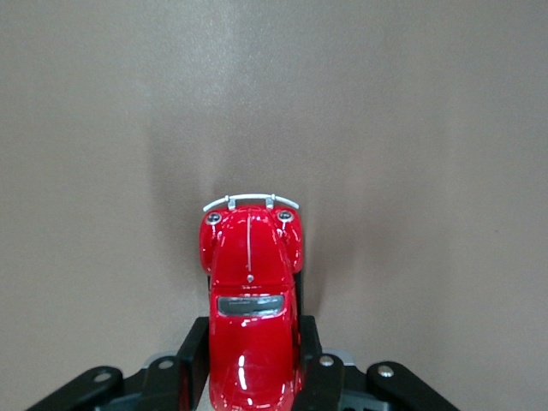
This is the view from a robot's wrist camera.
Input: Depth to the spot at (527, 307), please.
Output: 16.9 cm.
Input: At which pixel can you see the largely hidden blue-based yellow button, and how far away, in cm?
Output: Not in view.
